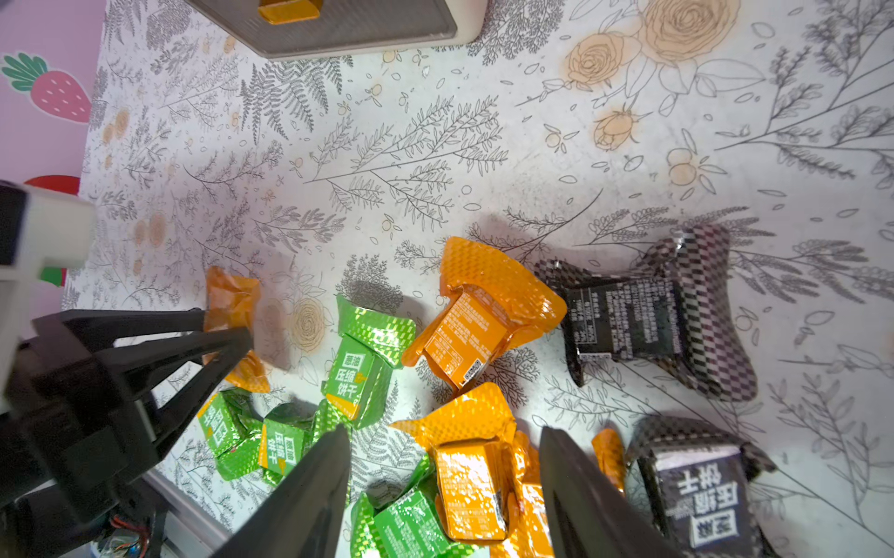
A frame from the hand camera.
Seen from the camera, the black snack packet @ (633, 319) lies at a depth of 138 mm.
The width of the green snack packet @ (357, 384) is 40 mm.
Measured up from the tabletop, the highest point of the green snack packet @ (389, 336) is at 24 mm.
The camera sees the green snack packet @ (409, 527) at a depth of 181 mm.
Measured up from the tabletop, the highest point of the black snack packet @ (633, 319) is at 20 mm.
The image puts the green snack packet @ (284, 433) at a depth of 224 mm.
